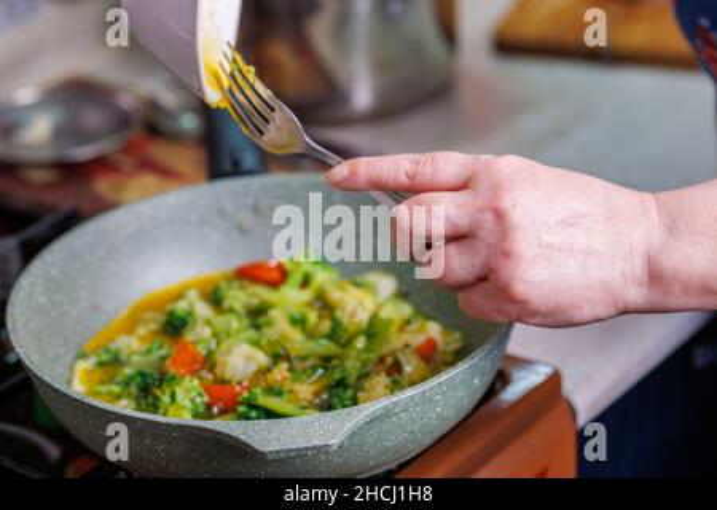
Quick check: width of the metal fork?
(A) 2.5 centimeters
(B) 1.3 centimeters
(A)
What's the z-distance of the vegetable stew in pan from the camera?
(A) 47.1 centimeters
(B) 482.7 centimeters
(C) 102.4 centimeters
(D) 222.3 centimeters
(C)
Need the bigger of the red bell pepper piece at <263, 273> and the vegetable stew in pan.
(A) the red bell pepper piece
(B) the vegetable stew in pan
(B)
What depth would a depth sensor at the camera report for the broccoli floret at <134, 389>?
(A) 228.4 centimeters
(B) 345.2 centimeters
(C) 151.1 centimeters
(D) 99.9 centimeters
(D)
